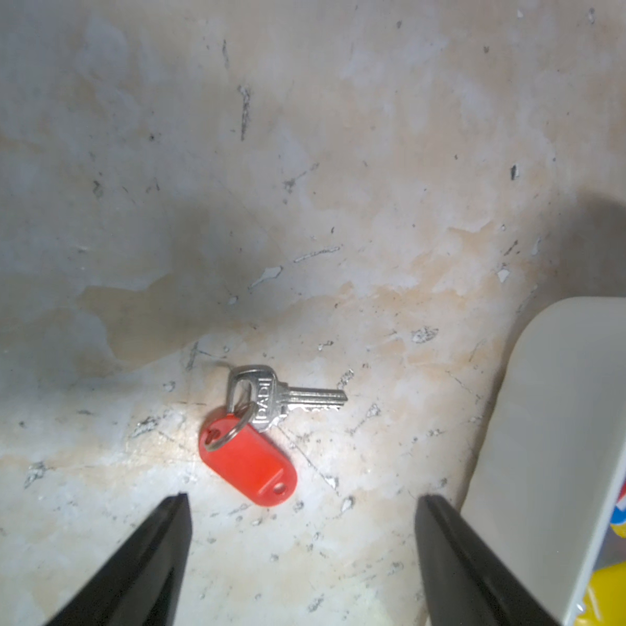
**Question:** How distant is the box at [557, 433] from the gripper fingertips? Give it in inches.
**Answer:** The box at [557, 433] is 4.5 inches away.

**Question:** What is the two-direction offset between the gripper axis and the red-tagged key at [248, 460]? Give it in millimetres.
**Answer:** It's 27 millimetres to the left and 25 millimetres down in the gripper's frame.

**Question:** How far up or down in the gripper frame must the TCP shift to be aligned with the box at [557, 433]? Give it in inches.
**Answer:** The TCP, moving up or down in the gripper frame to center on the box at [557, 433], needs to go 0.8 inches down.

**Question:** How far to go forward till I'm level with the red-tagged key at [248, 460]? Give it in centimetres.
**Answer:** 3.9 centimetres forward.

